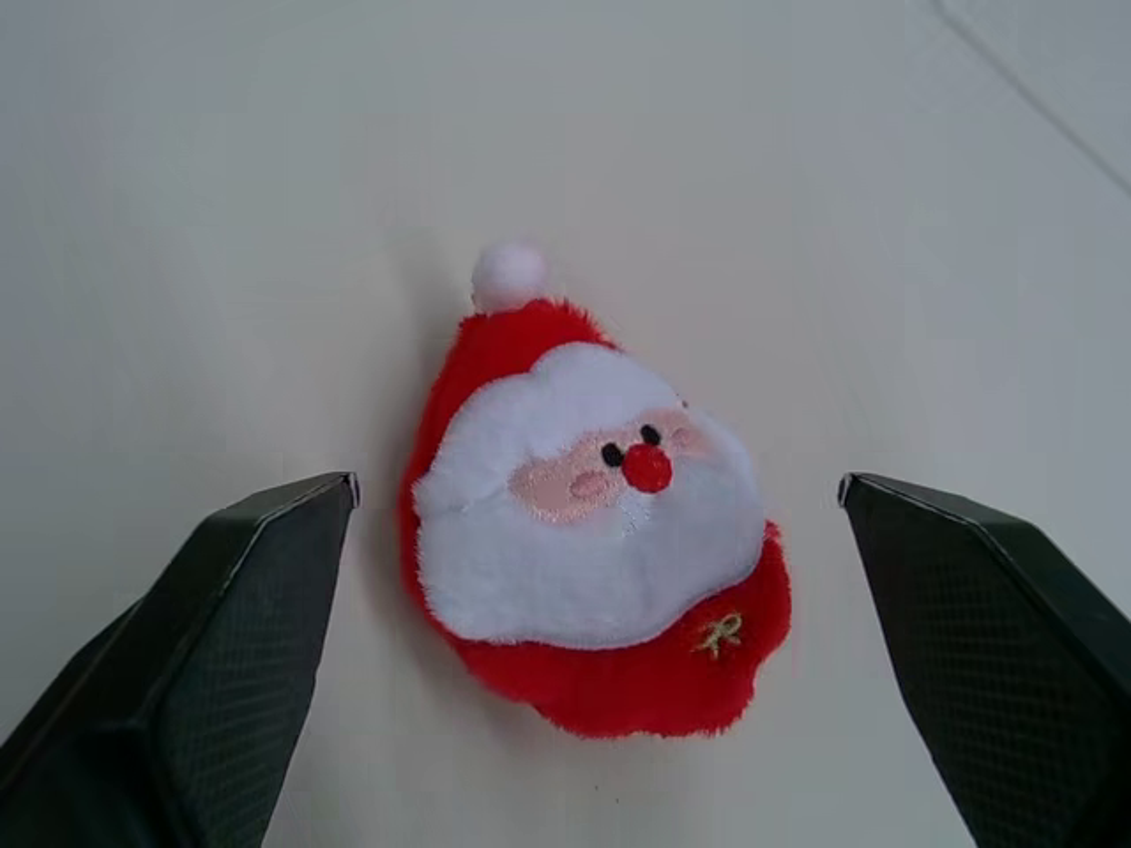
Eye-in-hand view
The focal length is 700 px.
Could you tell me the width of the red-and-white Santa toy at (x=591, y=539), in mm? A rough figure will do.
79

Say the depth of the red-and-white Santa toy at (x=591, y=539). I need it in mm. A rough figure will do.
114

